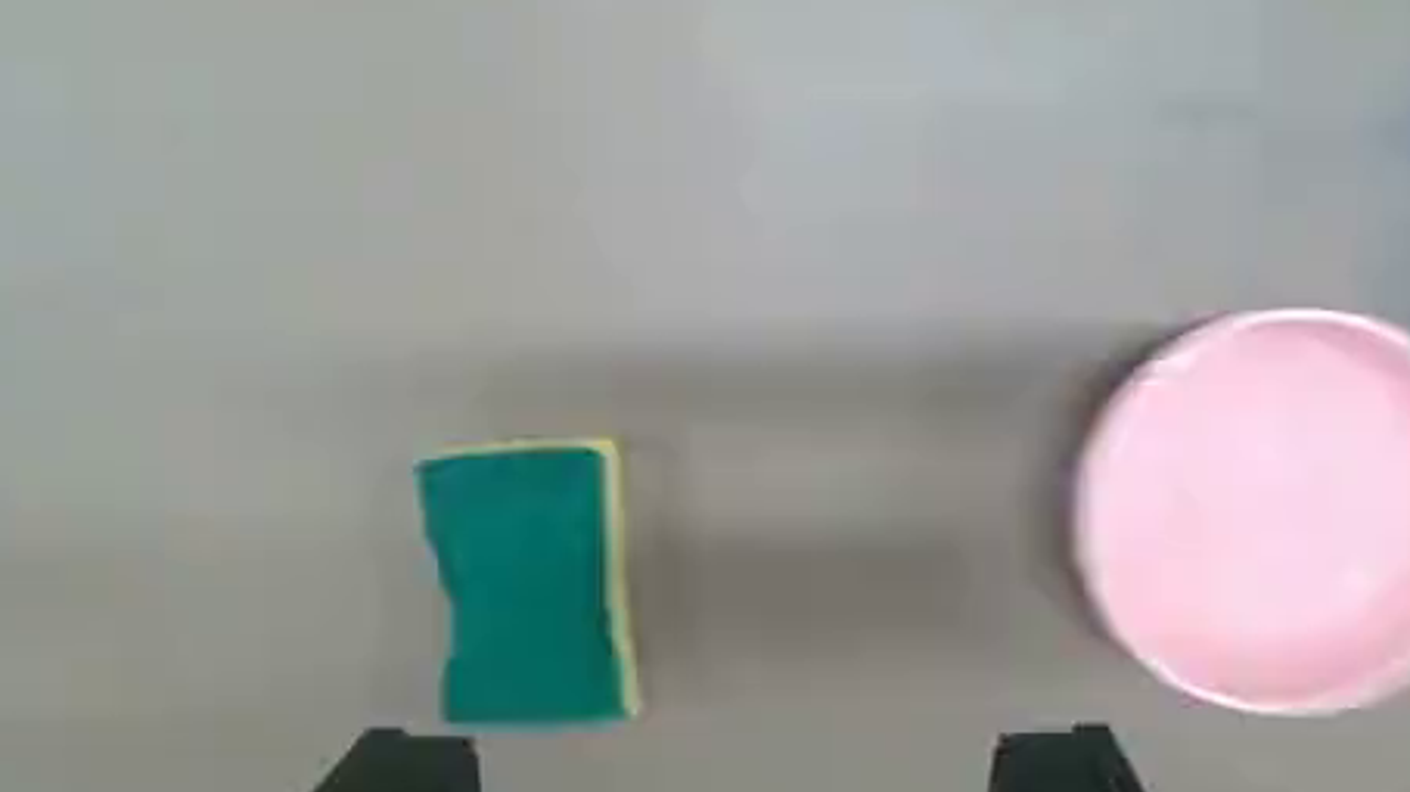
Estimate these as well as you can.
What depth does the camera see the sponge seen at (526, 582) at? about 43.5 cm
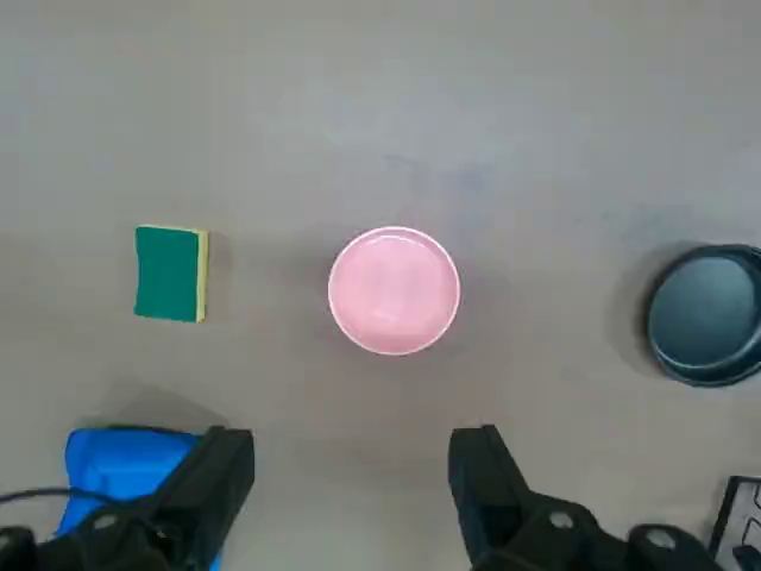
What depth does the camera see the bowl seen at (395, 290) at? about 51.1 cm
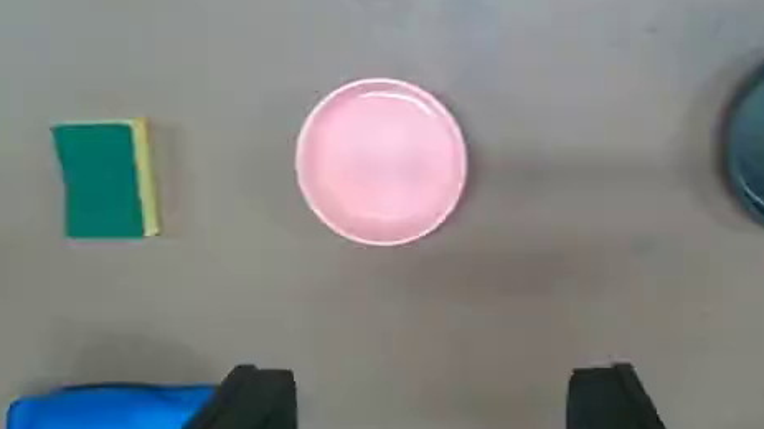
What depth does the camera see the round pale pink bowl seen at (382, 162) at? about 54.5 cm
